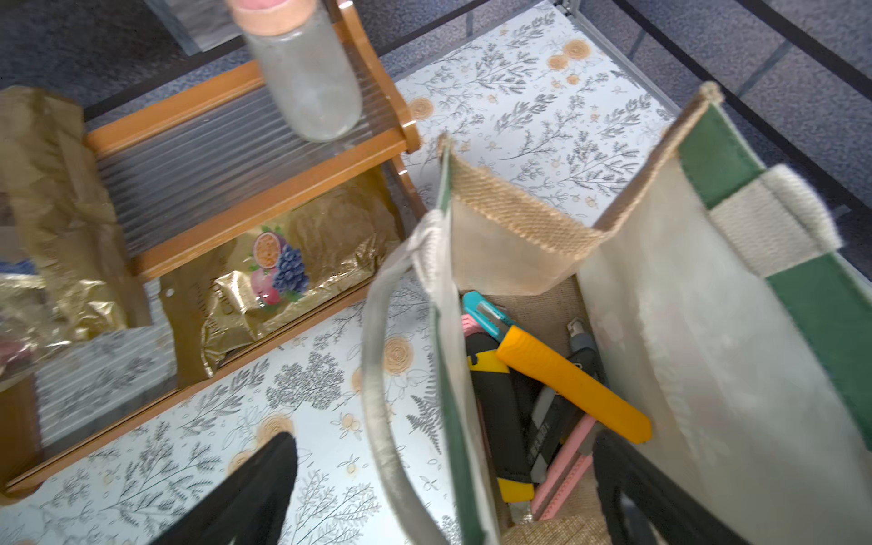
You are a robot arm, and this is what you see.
Operator: What's the along-axis gap between the gripper tips and the yellow art knife near (573, 384)?
a: 14.3 cm
b: 5.6 cm
c: 8.9 cm
Robot: a
Operator: Is the yellow art knife near (573, 384) on the gripper's right or left side?
a: left
b: right
Robot: b
